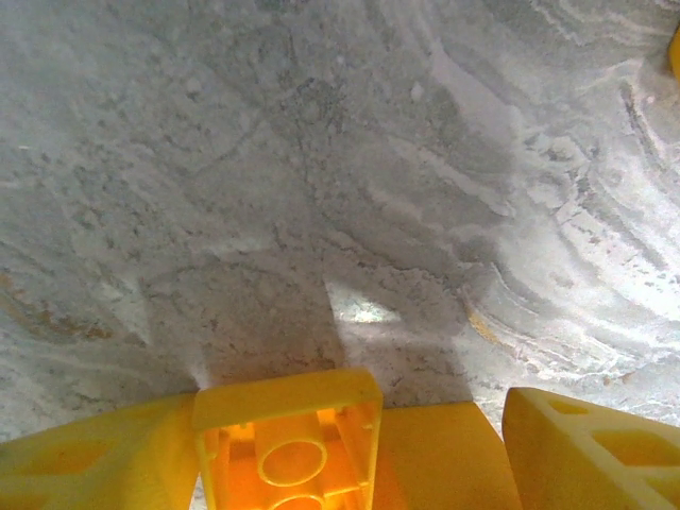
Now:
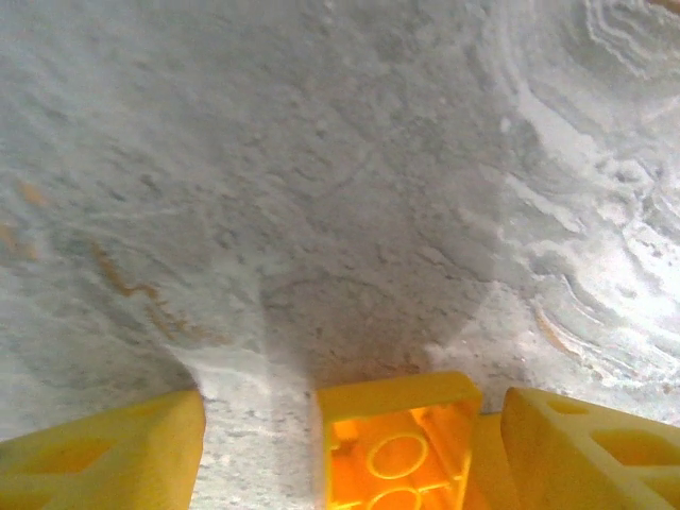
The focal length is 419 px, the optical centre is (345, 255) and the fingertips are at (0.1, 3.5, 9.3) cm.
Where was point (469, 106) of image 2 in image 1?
[372, 68]
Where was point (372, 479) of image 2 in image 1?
[266, 487]
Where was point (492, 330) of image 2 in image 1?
[415, 322]
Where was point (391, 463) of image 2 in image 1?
[288, 469]
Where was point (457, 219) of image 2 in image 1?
[367, 199]
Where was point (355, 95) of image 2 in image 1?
[231, 49]
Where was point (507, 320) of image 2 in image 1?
[431, 311]
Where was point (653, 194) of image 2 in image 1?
[589, 176]
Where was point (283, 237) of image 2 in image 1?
[158, 217]
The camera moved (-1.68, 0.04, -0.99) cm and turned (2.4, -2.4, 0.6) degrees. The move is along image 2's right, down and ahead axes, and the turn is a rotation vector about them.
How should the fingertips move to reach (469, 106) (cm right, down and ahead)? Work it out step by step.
Same point in image 1: (372, 68)
Lens distortion: small
With the camera's turn undone = (372, 68) rotated by (-2.4, 2.4, -0.6) degrees = (387, 88)
Shift in x = 387 - 469 = -82 px
Pixels from centre = 387 - 345 = 42 px
Depth = (focal length * move right - pixels from centre * move ahead) / shift = (419 * (-1.68) - 42 * (-0.99)) / (-82) = (-703.92 - (-41.58)) / (-82) = -662.34 / (-82) = 8.1 cm
Right of the camera = (x - centre x) * depth / focal length = (469 - 345) * 8.1 / 419 = 2.4 cm
Down from the camera = (y - centre y) * depth / focal length = (106 - 255) * 8.1 / 419 = -2.9 cm
Offset = (right, down, depth) - fingertips = (2.4, -2.9, 8.1) - (0.1, 3.5, 9.3) = (2.3, -6.4, -1.2) cm
Is that point where the fingertips would close? no
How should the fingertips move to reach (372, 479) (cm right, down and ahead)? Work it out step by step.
Same point in image 1: (266, 487)
Lens distortion: small
With the camera's turn undone = (266, 487) rotated by (-2.4, 2.4, -0.6) degrees = (285, 510)
Shift in x = 285 - 372 = -87 px
Pixels from centre = 285 - 345 = -60 px
Depth = (focal length * move right - pixels from centre * move ahead) / shift = (419 * (-1.68) - (-60) * (-0.99)) / (-87) = (-703.92 - 59.4) / (-87) = -763.32 / (-87) = 8.8 cm
Right of the camera = (x - centre x) * depth / focal length = (372 - 345) * 8.8 / 419 = 0.6 cm
Down from the camera = (y - centre y) * depth / focal length = (479 - 255) * 8.8 / 419 = 4.7 cm
Offset = (right, down, depth) - fingertips = (0.6, 4.7, 8.8) - (0.1, 3.5, 9.3) = (0.5, 1.2, -0.5) cm
Is that point where the fingertips would close? yes
